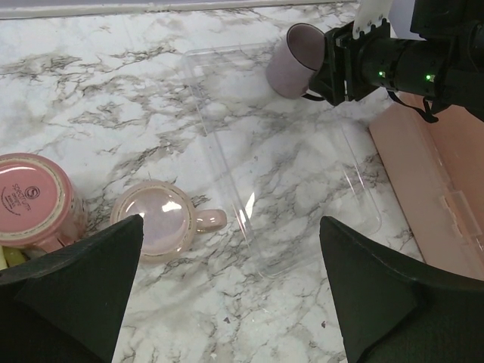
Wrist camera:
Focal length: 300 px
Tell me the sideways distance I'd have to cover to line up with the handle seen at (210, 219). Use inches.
1.2 inches to the left.

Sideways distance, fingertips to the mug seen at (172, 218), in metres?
0.067 metres to the left.

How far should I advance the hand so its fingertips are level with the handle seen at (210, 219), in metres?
0.102 metres.

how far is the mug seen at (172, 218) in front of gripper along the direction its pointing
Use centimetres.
8.5 centimetres.

